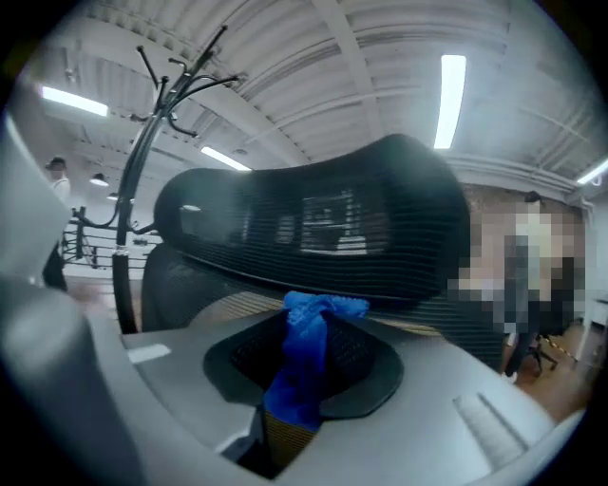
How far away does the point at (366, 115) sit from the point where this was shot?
1.54 metres.
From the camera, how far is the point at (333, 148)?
2.40 metres.
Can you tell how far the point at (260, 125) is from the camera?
1.72 metres.
